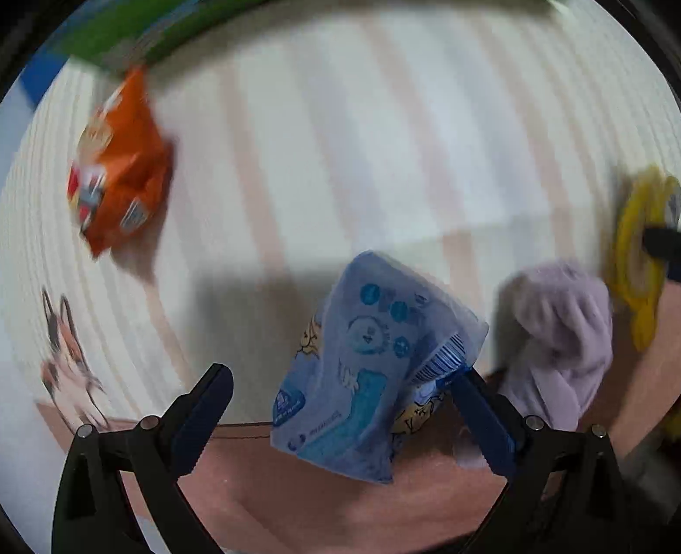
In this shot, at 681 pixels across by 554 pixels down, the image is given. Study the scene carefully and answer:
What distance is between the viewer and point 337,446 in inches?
3.35

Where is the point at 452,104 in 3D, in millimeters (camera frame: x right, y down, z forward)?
(46, -71, 87)

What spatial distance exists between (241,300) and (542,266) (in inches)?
5.14

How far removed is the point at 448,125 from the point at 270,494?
0.221 m

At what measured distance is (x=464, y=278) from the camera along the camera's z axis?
98 mm

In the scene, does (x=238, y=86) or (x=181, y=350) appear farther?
(x=181, y=350)

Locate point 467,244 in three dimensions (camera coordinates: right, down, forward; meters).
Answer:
(0.049, -0.013, 0.096)

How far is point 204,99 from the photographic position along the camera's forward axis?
0.301ft

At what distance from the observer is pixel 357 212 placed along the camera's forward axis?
9.7cm

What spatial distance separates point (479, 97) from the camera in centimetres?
8.5

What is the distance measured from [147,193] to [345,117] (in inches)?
3.81

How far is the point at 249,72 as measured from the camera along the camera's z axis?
0.291 ft

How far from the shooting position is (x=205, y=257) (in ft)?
0.338

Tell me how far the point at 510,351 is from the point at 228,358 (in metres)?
0.129

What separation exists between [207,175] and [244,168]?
0.018 metres

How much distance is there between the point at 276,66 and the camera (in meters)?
0.088

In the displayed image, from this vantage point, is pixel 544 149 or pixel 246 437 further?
pixel 246 437

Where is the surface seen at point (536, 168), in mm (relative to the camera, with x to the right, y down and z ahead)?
(85, -48, 87)

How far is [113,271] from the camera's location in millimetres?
109

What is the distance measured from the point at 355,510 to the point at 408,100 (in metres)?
0.221
